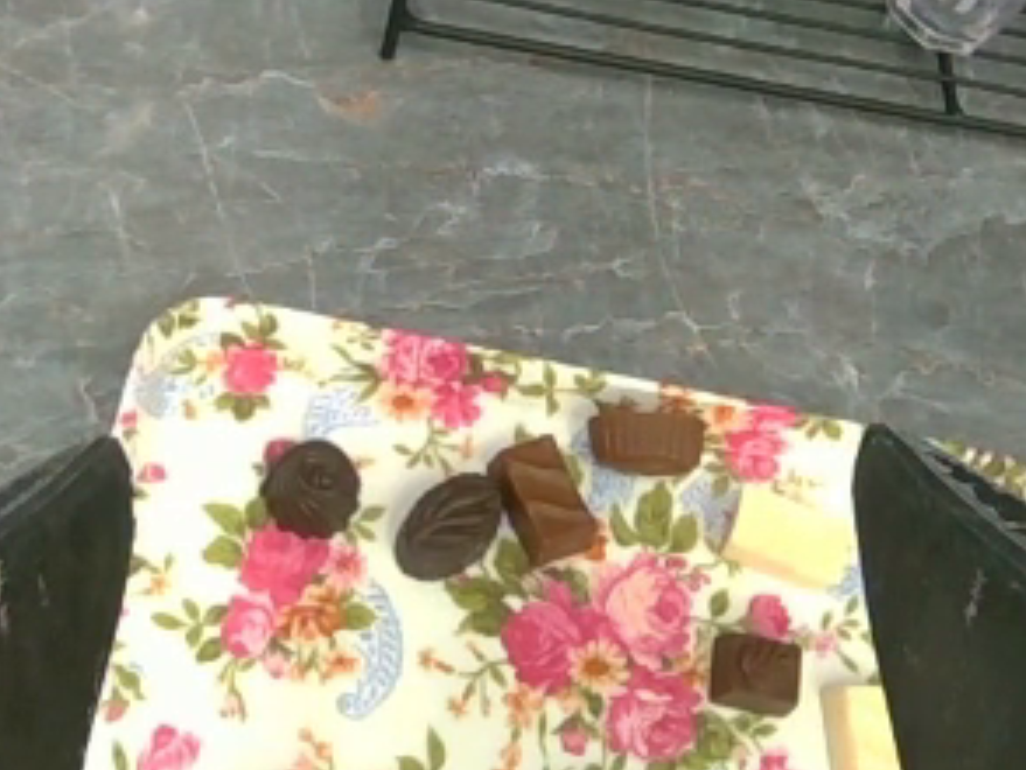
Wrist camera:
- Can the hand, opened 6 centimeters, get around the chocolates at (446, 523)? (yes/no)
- Yes.
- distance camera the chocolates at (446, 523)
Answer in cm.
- 39.9 centimeters.
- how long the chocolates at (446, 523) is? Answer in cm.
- 3.8 centimeters.
